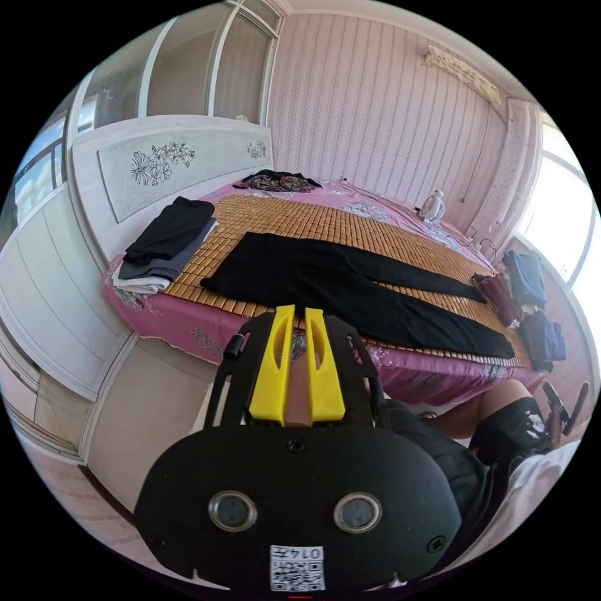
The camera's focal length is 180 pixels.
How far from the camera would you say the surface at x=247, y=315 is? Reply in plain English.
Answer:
Relative to the camera, the surface at x=247, y=315 sits at a depth of 35.3 centimeters.
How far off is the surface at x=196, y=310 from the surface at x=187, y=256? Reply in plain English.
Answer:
Taking depth into account, the surface at x=187, y=256 and the surface at x=196, y=310 are 17.1 centimeters apart.
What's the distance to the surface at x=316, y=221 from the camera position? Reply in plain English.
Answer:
From the lens, the surface at x=316, y=221 is about 71.9 centimeters away.
